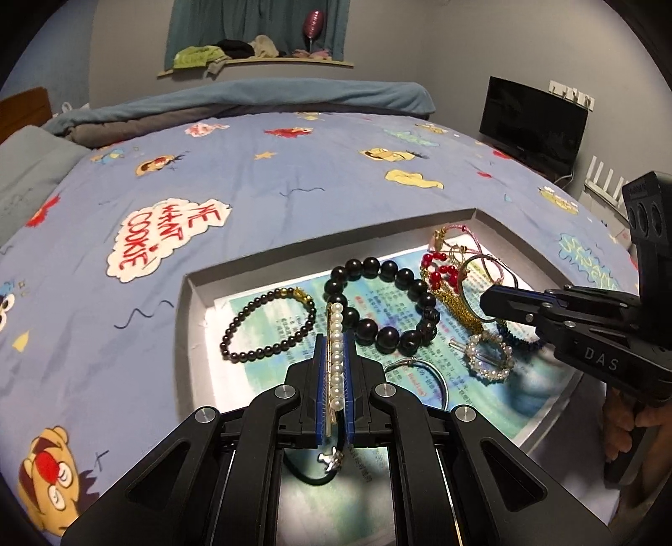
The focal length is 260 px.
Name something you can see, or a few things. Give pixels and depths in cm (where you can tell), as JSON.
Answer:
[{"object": "small dark bead bracelet", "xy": [269, 323]}, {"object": "pearl hair clip", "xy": [336, 332], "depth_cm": 12.1}, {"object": "big black bead bracelet", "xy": [386, 307]}, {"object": "grey tray", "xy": [190, 319], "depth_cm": 14.9}, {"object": "pearl ring clip", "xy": [489, 357]}]

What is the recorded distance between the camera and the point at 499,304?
5.57 inches

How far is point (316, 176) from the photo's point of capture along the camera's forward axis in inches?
14.08

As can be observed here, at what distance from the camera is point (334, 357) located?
107mm

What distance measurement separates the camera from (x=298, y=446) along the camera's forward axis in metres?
0.07

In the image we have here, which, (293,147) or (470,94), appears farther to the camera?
(470,94)

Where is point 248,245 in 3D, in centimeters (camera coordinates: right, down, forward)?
(-8.2, -3.0, 23.2)

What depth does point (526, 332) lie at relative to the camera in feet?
0.55

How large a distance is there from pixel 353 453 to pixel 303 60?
233.8 centimetres

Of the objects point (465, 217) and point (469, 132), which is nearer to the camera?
point (465, 217)

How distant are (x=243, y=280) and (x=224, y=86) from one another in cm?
99.5

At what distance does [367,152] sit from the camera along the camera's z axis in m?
0.48

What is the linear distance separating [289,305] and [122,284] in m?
0.16

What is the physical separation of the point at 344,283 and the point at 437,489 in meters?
0.17

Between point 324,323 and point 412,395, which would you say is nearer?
point 412,395

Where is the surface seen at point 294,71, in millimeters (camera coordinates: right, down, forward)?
(-335, -1669, 1587)

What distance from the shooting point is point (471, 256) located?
23.7 centimetres

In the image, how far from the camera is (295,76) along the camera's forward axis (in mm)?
1622
